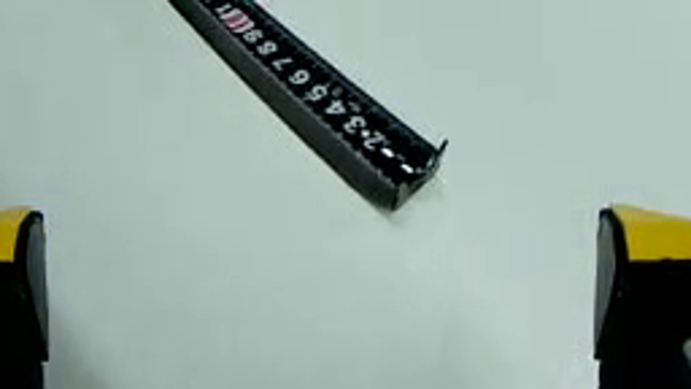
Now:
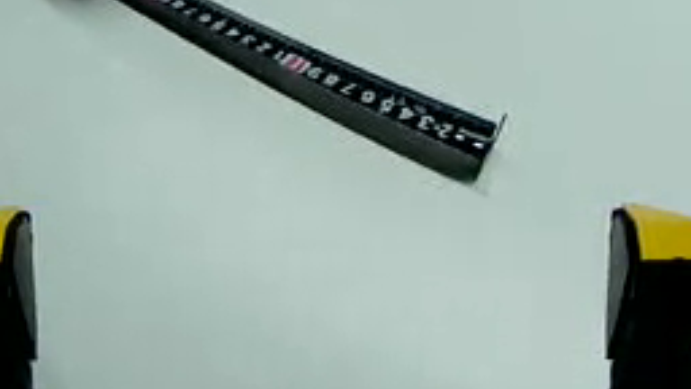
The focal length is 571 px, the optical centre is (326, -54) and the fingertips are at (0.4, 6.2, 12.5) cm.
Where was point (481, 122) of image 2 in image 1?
[419, 142]
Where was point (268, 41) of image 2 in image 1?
out of view
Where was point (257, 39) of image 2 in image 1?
out of view
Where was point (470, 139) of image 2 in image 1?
[399, 159]
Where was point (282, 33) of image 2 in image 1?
out of view
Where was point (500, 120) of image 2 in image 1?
[441, 145]
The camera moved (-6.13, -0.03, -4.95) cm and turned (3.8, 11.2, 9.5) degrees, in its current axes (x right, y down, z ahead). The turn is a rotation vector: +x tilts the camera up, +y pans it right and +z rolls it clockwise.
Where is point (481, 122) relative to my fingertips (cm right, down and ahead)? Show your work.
Same point in image 1: (419, 142)
Lens distortion: large, but it mostly cancels out here
Without the rotation = (419, 142) rotated by (-3.8, -11.2, -9.5) degrees = (342, 172)
Parallax in x = 342 - 481 = -139 px
Pixels from centre = 342 - 326 = 16 px
Depth = (focal length * move right - pixels from centre * move ahead) / parallax = (571 * (-6.13) - 16 * (-4.95)) / (-139) = (-3500.23 - (-79.2)) / (-139) = -3421.03 / (-139) = 24.6 cm
Right of the camera: about 7.1 cm
Down from the camera: about 8.0 cm
From the fingertips = (right, down, depth) - fingertips = (7.1, 8.0, 24.6) - (0.4, 6.2, 12.5) = (6.7, 1.8, 12.1) cm
Between the fingers? no
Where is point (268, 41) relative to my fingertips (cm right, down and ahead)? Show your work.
Same point in image 1: out of view, so can't triangulate
Depth: about 28.9 cm
Right of the camera = (x - centre x) * depth / focal length = (268 - 326) * 28.9 / 571 = -2.9 cm
Down from the camera = (y - centre y) * depth / focal length = (41 - (-54)) * 28.9 / 571 = 4.8 cm
From the fingertips = (right, down, depth) - fingertips = (-2.9, 4.8, 28.9) - (0.4, 6.2, 12.5) = (-3.3, -1.4, 16.4) cm
Between the fingers? no
